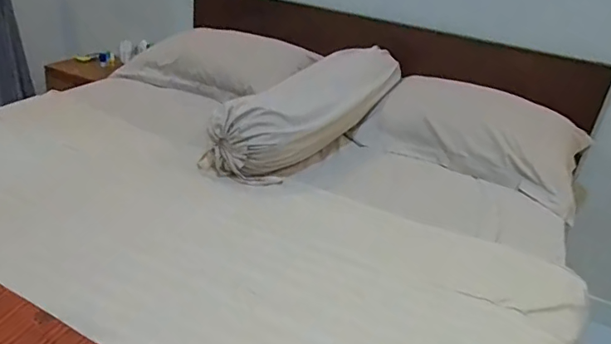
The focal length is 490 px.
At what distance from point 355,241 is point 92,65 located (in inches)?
74.68

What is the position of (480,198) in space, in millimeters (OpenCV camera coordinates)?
(455, 68, 1276)

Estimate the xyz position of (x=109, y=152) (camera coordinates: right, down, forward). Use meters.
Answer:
(-0.592, -0.059, 1.484)

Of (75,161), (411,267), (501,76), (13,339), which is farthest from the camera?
(501,76)

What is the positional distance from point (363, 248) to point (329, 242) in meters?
0.074

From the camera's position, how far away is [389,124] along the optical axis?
1.483 metres

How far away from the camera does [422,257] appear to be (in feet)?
3.504

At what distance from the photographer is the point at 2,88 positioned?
89.89 inches

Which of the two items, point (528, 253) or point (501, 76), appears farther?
point (501, 76)

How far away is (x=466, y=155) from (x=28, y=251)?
126.2 cm

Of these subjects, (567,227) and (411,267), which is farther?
(567,227)

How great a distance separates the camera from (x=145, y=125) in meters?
1.551

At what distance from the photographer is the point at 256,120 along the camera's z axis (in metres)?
1.178

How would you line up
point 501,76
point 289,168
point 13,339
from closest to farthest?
point 13,339 < point 289,168 < point 501,76

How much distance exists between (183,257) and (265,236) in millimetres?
181

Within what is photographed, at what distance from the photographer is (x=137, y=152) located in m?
1.555

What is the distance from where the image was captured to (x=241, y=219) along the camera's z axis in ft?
3.389

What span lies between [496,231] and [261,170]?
58.0 centimetres

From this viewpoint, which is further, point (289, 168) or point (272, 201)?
point (289, 168)

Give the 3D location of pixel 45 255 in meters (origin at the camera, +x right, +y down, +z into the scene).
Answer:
(-0.740, 0.237, 1.394)

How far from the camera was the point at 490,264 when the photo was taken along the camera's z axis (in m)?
1.050

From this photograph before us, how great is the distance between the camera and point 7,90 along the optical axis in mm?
2304

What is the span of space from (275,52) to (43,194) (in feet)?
2.903
